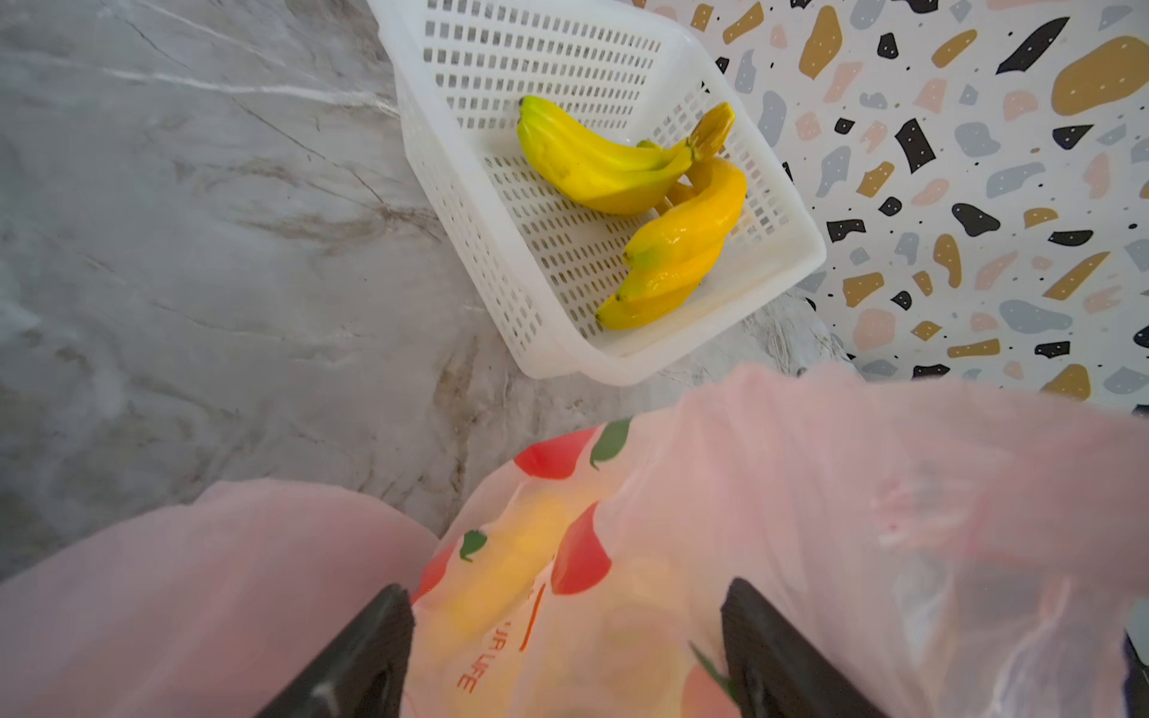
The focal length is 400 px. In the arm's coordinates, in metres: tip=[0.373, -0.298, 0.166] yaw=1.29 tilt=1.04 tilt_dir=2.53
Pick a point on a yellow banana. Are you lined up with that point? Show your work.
Yellow banana: pixel (692, 228)
Where the gripper would land if it went straight down: (427, 601)
Error right in the picture ≈ 0.127 m
Error up in the picture ≈ 0.220 m
Picture right, in the arm's axes = (cos(yaw), sin(yaw)) = (cos(1.29), sin(1.29)) = (0.277, 0.961)
Picture up, in the arm's axes = (-sin(yaw), cos(yaw)) = (-0.961, 0.277)
Move = error right · picture right + error up · picture up = 0.127 · (0.277, 0.961) + 0.220 · (-0.961, 0.277) = (-0.176, 0.183) m
Target = tip + move = (0.373, -0.298) + (-0.176, 0.183) = (0.197, -0.115) m
Length of the move = √((-0.176)² + 0.183²) = 0.254 m
Lined up (within 0.02 m)? 0.254 ≥ 0.02, so no
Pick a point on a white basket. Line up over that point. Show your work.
White basket: pixel (600, 55)
Where the gripper would land if it went straight down: (427, 601)
Error right in the picture ≈ 0.066 m
Error up in the picture ≈ 0.396 m
Picture right, in the arm's axes = (cos(yaw), sin(yaw)) = (cos(1.29), sin(1.29)) = (0.277, 0.961)
Picture up, in the arm's axes = (-sin(yaw), cos(yaw)) = (-0.961, 0.277)
Move = error right · picture right + error up · picture up = 0.066 · (0.277, 0.961) + 0.396 · (-0.961, 0.277) = (-0.362, 0.173) m
Target = tip + move = (0.373, -0.298) + (-0.362, 0.173) = (0.011, -0.125) m
Length of the move = √((-0.362)² + 0.173²) = 0.401 m
Lined up before the move (within 0.02 m)? 0.401 ≥ 0.02, so no
